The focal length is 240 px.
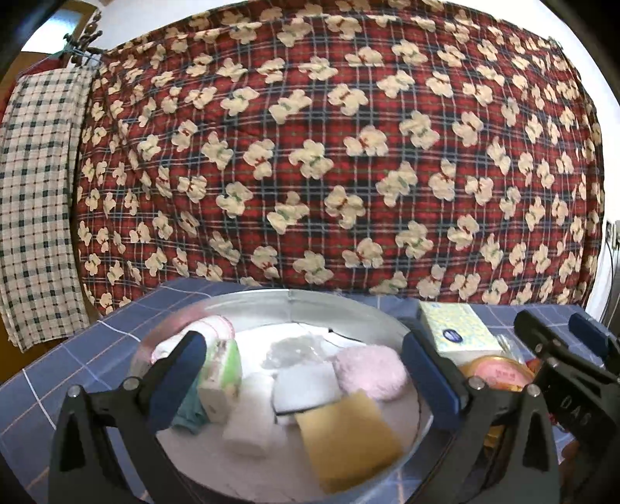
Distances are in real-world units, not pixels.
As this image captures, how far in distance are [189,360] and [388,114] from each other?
44.7 centimetres

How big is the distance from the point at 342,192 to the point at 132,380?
1.305 feet

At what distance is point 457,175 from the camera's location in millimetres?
354

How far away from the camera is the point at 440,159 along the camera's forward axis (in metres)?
0.348

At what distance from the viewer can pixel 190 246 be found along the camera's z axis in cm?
51.8

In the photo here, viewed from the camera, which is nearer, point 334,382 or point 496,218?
point 334,382

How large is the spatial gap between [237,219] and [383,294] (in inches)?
12.96

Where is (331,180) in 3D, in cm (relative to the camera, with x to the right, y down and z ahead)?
(5.0, -14.9, 39.3)

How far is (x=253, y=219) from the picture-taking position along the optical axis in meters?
0.437

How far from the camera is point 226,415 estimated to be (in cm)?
15.5

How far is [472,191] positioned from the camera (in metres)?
0.358

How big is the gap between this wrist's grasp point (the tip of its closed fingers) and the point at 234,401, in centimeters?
9.9

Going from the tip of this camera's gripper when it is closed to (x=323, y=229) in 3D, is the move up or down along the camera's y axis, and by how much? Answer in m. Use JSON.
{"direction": "up", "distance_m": 0.100}

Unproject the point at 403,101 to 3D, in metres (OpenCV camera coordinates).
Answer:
(0.183, -0.300, 0.328)

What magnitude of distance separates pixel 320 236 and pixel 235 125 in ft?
0.908

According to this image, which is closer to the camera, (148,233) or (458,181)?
(458,181)

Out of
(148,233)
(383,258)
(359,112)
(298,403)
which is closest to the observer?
(298,403)

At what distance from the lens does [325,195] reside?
0.404 metres

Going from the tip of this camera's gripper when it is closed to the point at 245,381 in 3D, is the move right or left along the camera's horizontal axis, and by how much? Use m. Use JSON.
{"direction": "left", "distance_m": 0.051}

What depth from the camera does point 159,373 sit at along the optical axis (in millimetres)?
70

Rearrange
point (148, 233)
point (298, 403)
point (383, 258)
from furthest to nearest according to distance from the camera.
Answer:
point (148, 233), point (383, 258), point (298, 403)

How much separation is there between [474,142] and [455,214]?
0.516 feet

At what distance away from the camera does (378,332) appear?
257 mm

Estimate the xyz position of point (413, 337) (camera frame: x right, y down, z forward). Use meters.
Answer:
(0.051, 0.033, 0.098)

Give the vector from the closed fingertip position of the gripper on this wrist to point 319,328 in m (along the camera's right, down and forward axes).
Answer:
(0.023, 0.052, 0.187)

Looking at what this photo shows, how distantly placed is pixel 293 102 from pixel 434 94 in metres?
0.273

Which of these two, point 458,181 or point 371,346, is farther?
point 458,181
